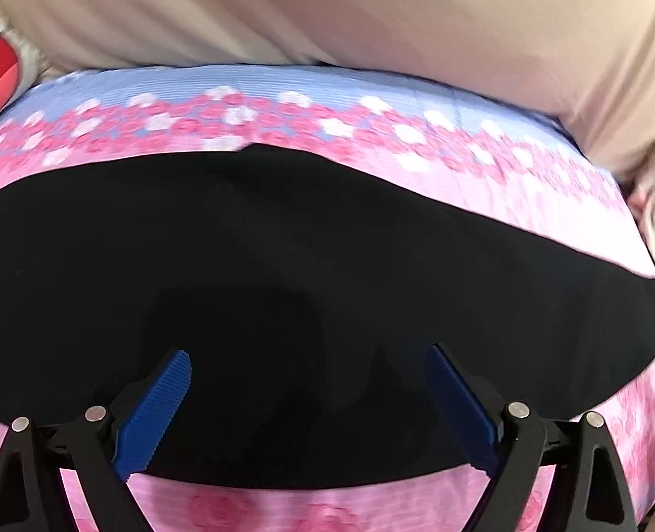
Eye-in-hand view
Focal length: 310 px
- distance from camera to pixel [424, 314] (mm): 198
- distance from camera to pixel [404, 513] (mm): 130
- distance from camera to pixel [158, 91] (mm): 309
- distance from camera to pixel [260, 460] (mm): 134
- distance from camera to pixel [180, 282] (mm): 170
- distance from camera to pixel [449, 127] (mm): 367
